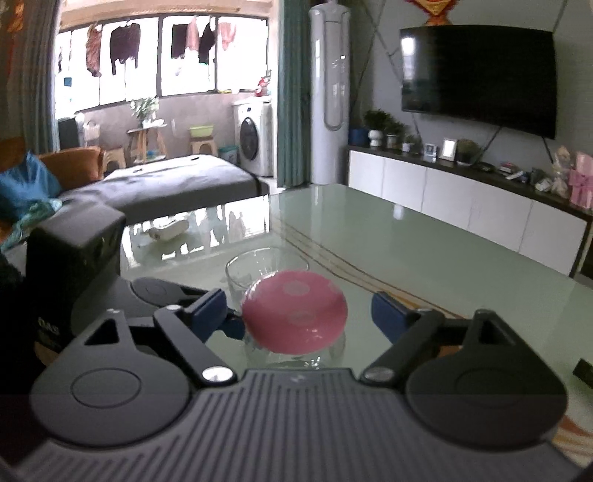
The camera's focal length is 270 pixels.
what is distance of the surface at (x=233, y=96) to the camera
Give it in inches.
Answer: It's about 125.0 in away.
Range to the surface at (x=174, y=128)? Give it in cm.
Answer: I'd estimate 291.9 cm.
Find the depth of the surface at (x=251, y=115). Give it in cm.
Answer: I'd say 272.3 cm.
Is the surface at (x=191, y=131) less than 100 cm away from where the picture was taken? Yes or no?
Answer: no
